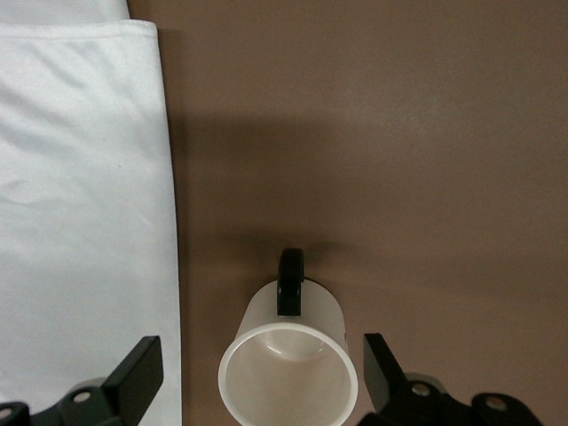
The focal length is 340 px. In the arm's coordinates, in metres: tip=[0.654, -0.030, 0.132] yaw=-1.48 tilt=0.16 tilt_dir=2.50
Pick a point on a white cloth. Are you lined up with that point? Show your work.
White cloth: pixel (90, 252)
Spot straight below the gripper: (279, 278)
Error right in the picture ≈ -0.184 m
Error up in the picture ≈ -0.008 m, ignoring height (the point only appears above the landing spot because of the viewpoint)
Picture right, in the arm's axes = (cos(yaw), sin(yaw)) = (cos(-1.48), sin(-1.48)) = (0.091, -0.996)
Picture up, in the arm's axes = (-sin(yaw), cos(yaw)) = (0.996, 0.091)
Move = error right * picture right + error up * picture up = -0.184 * (0.091, -0.996) + (-0.008) * (0.996, 0.091) = (-0.025, 0.183) m
New position = tip + move = (0.654, -0.030) + (-0.025, 0.183) = (0.629, 0.153) m
Length of the move = sqrt((-0.025)^2 + 0.183^2) = 0.185 m
Lined up (within 0.02 m)? 0.185 >= 0.02, so no
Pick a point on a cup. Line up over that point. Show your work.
Cup: pixel (287, 370)
Spot straight below the gripper: (279, 278)
Error right in the picture ≈ -0.002 m
Error up in the picture ≈ -0.113 m
Picture right, in the arm's axes = (cos(yaw), sin(yaw)) = (cos(-1.48), sin(-1.48)) = (0.091, -0.996)
Picture up, in the arm's axes = (-sin(yaw), cos(yaw)) = (0.996, 0.091)
Move = error right * picture right + error up * picture up = -0.002 * (0.091, -0.996) + (-0.113) * (0.996, 0.091) = (-0.113, -0.008) m
New position = tip + move = (0.654, -0.030) + (-0.113, -0.008) = (0.541, -0.038) m
Length of the move = sqrt((-0.113)^2 + (-0.008)^2) = 0.113 m
Lined up before the move (within 0.02 m)? 0.113 >= 0.02, so no
